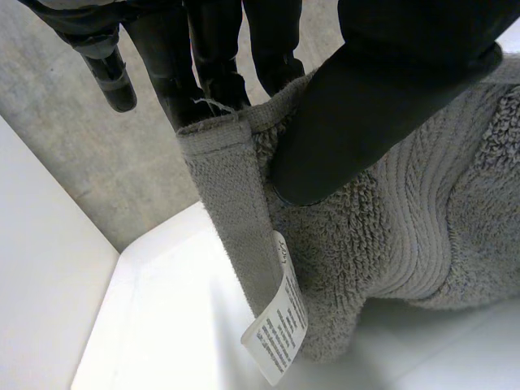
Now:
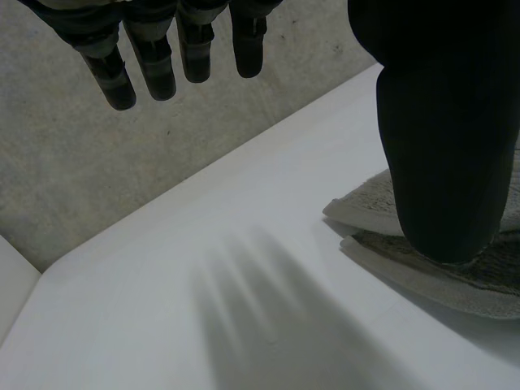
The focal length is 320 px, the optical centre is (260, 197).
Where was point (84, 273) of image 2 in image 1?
[163, 254]
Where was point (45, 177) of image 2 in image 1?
[125, 164]
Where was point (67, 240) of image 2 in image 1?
[142, 223]
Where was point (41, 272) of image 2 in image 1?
[119, 252]
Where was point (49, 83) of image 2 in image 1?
[132, 77]
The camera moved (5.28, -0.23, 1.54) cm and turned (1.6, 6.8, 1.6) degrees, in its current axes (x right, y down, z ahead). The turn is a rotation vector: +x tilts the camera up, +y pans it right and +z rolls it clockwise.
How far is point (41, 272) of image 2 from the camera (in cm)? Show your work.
Match in image 1: (119, 252)
Lens distortion: small
Corrected for the turn = (119, 252) rotated by (-1.6, -6.8, -1.6) degrees = (72, 270)
Shift in x = 72 − 41 = 31 px
Pixels from centre = 72 − 260 = -188 px
Depth = (focal length × move right − pixels from centre × move ahead) ÷ shift = (320 × 5.28 − (-188) × 1.54) ÷ 31 = (1689.6 − (-289.52)) ÷ 31 = 1979.12 ÷ 31 = 63.8 cm
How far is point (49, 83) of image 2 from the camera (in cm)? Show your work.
Match in image 1: (132, 77)
Lens distortion: small
Corrected for the turn = (132, 77) rotated by (-1.6, -6.8, -1.6) degrees = (84, 85)
Shift in x = 84 − 49 = 35 px
Pixels from centre = 84 − 260 = -176 px
Depth = (focal length × move right − pixels from centre × move ahead) ÷ shift = (320 × 5.28 − (-176) × 1.54) ÷ 35 = (1689.6 − (-271.04)) ÷ 35 = 1960.64 ÷ 35 = 56.0 cm
